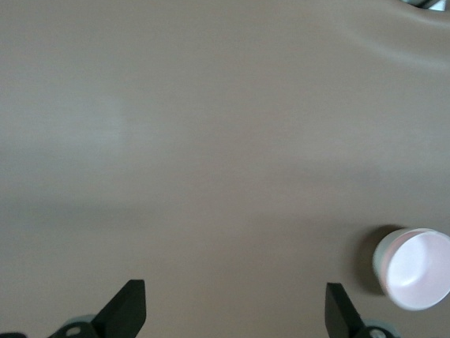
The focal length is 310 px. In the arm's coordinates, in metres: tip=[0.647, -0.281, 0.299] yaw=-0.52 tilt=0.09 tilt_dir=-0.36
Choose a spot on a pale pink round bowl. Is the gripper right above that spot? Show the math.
Pale pink round bowl: pixel (417, 268)
Spot straight below the gripper: (231, 211)
Gap right in the picture ≈ 0.290 m
Gap up in the picture ≈ -0.098 m
Picture right, in the arm's axes = (cos(yaw), sin(yaw)) = (cos(-0.52), sin(-0.52)) = (0.868, -0.497)
Picture up, in the arm's axes = (-sin(yaw), cos(yaw)) = (0.497, 0.868)
Move = gap right × picture right + gap up × picture up = 0.290 × (0.868, -0.497) + (-0.098) × (0.497, 0.868) = (0.203, -0.229) m
Target = tip + move = (0.647, -0.281) + (0.203, -0.229) = (0.850, -0.510) m
Length of the move = √(0.203² + (-0.229)²) = 0.306 m
Lined up (within 0.02 m)? 0.306 ≥ 0.02, so no
